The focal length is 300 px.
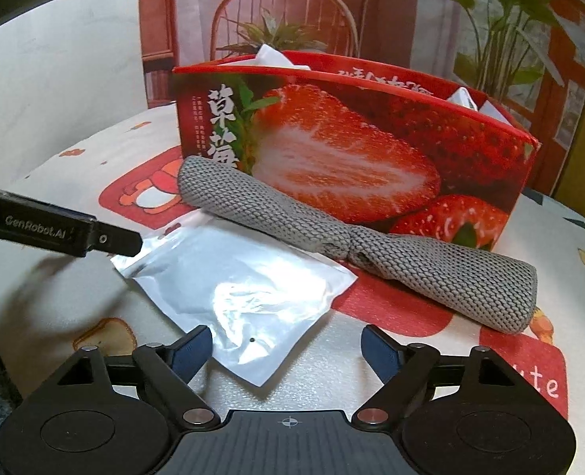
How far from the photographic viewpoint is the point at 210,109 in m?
0.243

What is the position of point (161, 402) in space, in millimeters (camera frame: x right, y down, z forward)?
(-33, 41, 60)

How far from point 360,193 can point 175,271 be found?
0.503ft

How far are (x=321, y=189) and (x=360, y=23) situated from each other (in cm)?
55.0

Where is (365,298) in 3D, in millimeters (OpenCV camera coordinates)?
(53, 43, 205)

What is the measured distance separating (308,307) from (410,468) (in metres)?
0.146

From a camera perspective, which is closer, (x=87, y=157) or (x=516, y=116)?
(x=87, y=157)

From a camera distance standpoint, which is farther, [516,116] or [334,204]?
[516,116]

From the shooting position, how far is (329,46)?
1.970 feet

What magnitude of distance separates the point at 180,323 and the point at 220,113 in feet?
0.584

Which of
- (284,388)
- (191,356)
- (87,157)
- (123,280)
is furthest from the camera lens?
(87,157)

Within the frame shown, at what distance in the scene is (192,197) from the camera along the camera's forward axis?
0.235m

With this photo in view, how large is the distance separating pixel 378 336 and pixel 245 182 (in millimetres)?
162

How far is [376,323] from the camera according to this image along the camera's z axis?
0.190 metres

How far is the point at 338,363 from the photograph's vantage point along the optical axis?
166 mm

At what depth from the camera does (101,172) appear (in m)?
0.346

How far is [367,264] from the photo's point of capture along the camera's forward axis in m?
0.217

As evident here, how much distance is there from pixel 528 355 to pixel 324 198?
0.216 m

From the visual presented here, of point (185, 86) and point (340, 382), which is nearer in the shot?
point (340, 382)

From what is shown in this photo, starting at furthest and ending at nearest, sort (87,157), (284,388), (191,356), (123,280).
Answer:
(87,157)
(123,280)
(284,388)
(191,356)

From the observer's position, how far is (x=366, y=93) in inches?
7.23

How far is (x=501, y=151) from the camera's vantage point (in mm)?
157

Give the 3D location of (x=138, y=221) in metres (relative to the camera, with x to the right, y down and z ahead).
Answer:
(-0.148, -0.018, 0.258)
